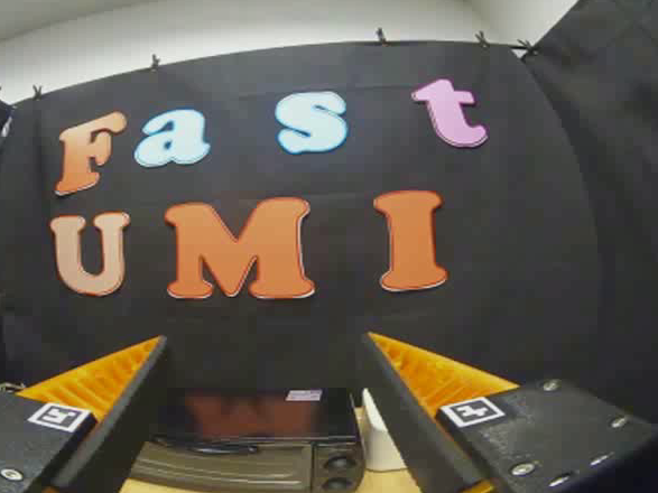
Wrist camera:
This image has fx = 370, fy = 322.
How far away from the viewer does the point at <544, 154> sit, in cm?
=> 100
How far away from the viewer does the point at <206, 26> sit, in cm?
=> 191
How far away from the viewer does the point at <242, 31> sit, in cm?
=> 194
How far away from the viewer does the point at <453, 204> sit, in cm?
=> 94
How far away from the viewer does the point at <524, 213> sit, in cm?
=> 96
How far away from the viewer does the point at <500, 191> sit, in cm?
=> 96
